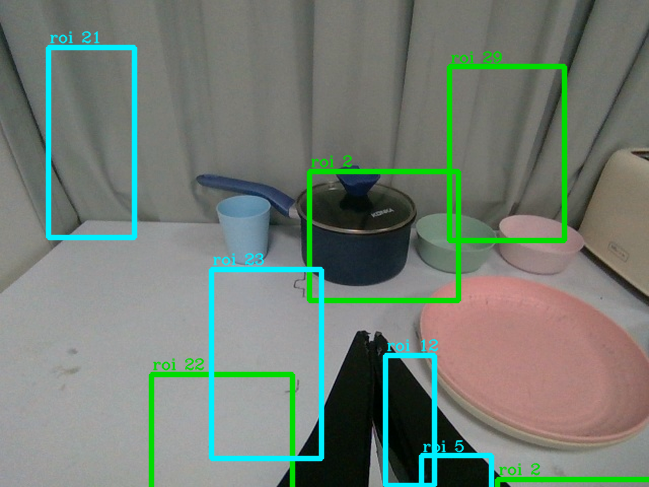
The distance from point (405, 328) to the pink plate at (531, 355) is 13.9 cm.
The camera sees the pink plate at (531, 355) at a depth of 43.7 cm.
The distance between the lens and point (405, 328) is 48.6 cm.
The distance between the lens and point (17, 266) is 57.2 cm.
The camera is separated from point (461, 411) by 38.4 cm.
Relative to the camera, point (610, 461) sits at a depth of 34.5 cm.
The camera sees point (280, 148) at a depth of 61.0 cm.
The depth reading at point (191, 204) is 67.4 cm.
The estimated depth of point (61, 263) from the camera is 59.2 cm.
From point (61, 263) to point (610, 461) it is 70.0 cm.
